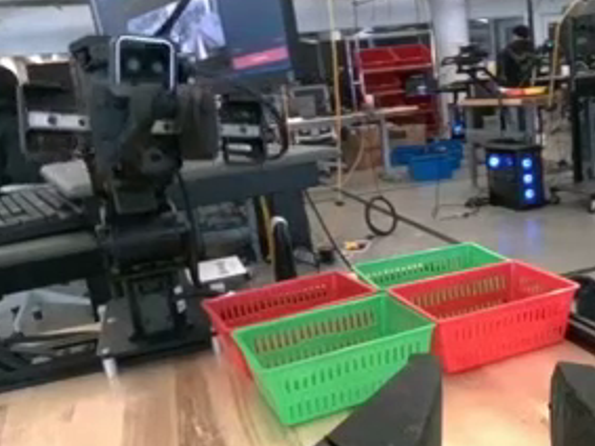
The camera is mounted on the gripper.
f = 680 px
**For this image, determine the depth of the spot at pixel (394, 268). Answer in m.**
0.77 meters

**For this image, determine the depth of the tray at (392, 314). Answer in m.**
0.63 meters

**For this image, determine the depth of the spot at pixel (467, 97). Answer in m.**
5.80 meters

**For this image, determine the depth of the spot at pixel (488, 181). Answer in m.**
5.69 meters

